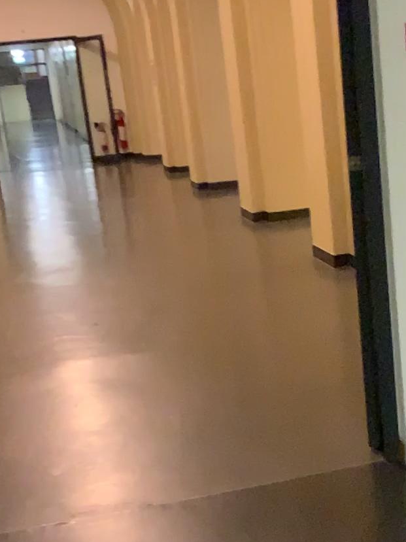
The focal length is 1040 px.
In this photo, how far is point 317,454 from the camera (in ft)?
12.8

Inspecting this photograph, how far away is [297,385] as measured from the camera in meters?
4.71

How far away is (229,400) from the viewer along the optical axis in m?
4.63

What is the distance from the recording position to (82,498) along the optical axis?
12.3 feet

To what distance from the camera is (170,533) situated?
339cm
